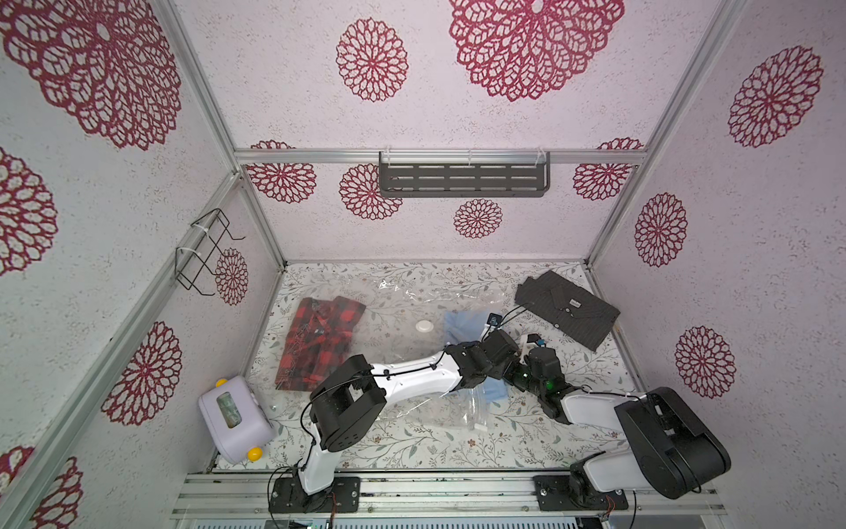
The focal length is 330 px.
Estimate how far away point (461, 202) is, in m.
1.094
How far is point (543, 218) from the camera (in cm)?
114.9
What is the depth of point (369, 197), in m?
1.073
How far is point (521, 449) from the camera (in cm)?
82.1
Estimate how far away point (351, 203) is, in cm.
109.4
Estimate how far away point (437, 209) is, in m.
1.113
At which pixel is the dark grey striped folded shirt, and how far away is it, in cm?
(560, 302), 109.5 cm
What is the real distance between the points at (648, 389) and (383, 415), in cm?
78.5
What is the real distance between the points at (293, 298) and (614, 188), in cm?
112.0
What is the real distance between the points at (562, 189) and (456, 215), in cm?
34.7
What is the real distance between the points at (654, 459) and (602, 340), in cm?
60.8
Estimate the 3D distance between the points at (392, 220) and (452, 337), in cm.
46.0
